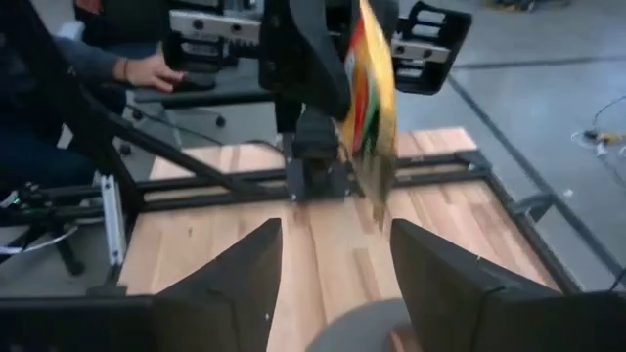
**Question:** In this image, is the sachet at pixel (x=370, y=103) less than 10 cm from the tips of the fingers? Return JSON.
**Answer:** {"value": true}

